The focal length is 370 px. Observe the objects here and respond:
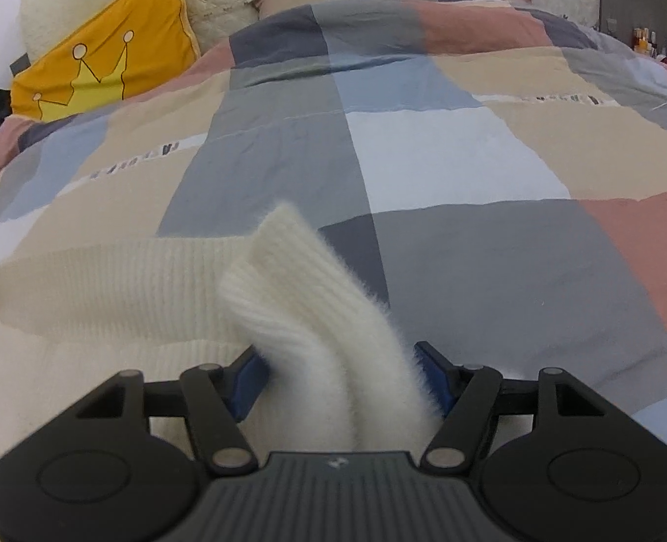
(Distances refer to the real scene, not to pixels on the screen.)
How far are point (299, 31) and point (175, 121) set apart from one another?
285 millimetres

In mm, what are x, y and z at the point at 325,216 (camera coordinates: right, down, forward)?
(-5, -38, 251)

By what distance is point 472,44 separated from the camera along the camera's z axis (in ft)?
1.741

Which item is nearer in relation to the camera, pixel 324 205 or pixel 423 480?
pixel 423 480

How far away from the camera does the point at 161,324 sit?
15.5 centimetres

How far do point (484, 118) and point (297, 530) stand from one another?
0.414m

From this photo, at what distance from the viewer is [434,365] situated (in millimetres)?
106

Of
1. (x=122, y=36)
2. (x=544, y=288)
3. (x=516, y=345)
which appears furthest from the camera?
(x=122, y=36)

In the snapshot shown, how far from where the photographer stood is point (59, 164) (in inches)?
19.16

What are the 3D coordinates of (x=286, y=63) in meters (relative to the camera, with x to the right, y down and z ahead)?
(-0.082, -0.354, 0.546)

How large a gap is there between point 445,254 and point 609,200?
16.9 cm

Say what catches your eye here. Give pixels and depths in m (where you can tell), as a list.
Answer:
- sweater (330,336)
- yellow pillow (104,56): 0.668 m

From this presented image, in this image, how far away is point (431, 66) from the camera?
19.81 inches

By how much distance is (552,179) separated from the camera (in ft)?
0.862

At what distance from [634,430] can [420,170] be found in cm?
26.3

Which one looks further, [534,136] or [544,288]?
[534,136]

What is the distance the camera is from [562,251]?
204 mm

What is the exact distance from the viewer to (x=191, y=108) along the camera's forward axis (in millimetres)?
500
